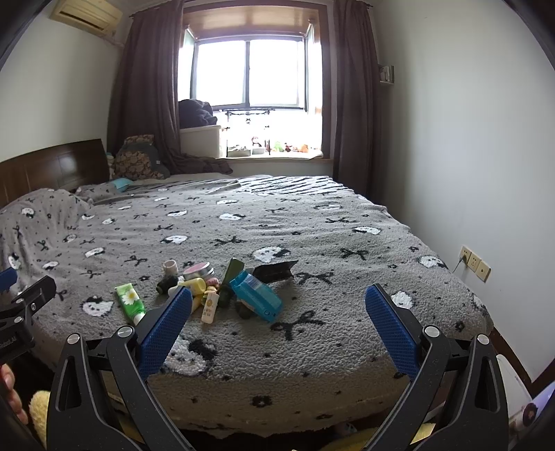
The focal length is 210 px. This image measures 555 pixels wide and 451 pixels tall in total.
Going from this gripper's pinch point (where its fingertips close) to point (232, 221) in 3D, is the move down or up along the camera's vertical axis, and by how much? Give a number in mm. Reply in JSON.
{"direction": "up", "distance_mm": 60}

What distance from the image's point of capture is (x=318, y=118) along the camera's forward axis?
1.882 metres

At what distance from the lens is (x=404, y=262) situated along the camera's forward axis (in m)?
0.478

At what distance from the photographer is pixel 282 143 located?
2.447 meters

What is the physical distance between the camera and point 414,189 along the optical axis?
138.2 centimetres

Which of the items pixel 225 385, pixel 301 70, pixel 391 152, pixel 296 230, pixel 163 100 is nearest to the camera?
pixel 225 385

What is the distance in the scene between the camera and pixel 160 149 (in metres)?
1.604

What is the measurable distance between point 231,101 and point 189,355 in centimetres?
261.3

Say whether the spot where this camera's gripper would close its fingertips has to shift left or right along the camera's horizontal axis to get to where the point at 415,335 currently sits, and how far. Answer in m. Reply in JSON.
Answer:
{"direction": "right", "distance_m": 0.056}

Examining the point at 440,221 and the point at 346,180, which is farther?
the point at 346,180

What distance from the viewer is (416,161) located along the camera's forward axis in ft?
4.305

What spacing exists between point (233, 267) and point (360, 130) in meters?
1.693

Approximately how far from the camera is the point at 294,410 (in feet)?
0.739

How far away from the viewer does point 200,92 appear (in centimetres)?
210.6

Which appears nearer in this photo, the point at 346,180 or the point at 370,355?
the point at 370,355

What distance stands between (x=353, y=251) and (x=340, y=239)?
2.68 inches

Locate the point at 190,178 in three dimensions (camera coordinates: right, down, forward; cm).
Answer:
(-67.9, -38.6, 155.2)

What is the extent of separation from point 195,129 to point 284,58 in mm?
1519

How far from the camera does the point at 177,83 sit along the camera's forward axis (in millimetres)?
1399

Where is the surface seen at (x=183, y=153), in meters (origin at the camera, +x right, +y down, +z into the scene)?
(-0.847, -0.679, 1.724)

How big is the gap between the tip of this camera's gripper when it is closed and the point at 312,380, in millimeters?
210

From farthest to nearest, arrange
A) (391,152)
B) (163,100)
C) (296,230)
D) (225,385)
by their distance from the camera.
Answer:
(391,152)
(163,100)
(296,230)
(225,385)

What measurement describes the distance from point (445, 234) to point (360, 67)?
151.8 cm

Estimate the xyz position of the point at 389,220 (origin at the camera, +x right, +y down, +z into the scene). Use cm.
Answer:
(43.7, -3.0, 75.1)

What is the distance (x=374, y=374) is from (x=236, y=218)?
0.654m

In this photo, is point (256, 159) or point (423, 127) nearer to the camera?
point (423, 127)

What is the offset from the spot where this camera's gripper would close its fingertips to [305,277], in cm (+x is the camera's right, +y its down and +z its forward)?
(6.0, 6.9, 31.7)
